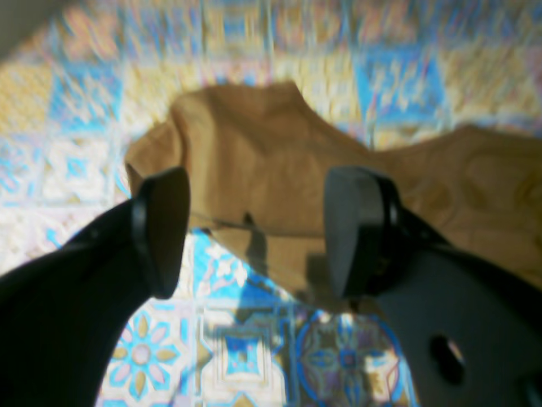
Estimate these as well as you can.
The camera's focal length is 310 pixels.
**Which object has the greater depth, the spot at pixel (428, 355) or the spot at pixel (432, 186)? Use a full sentence.**
Of the spot at pixel (428, 355) and the spot at pixel (432, 186), the more remote from the camera is the spot at pixel (432, 186).

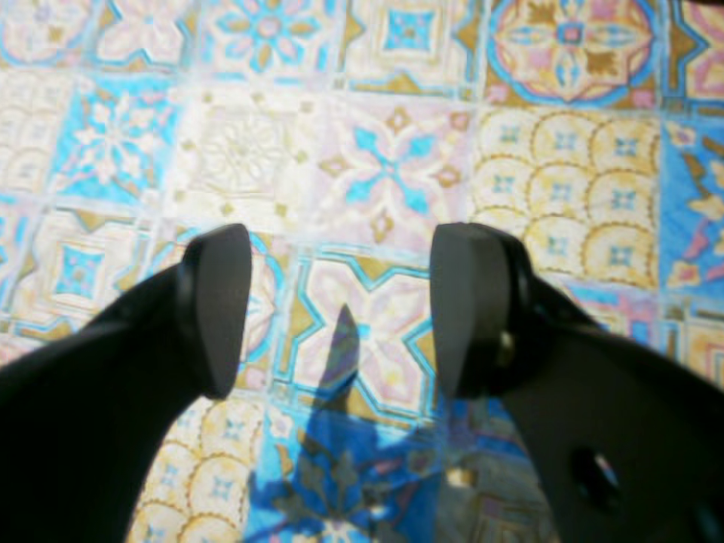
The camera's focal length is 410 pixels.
**Which object has the greater depth, the spot at pixel (650, 338) or the table at (392, 151)? Use a full sentence.**
Of the spot at pixel (650, 338) and the table at (392, 151), the more remote from the camera is the table at (392, 151).

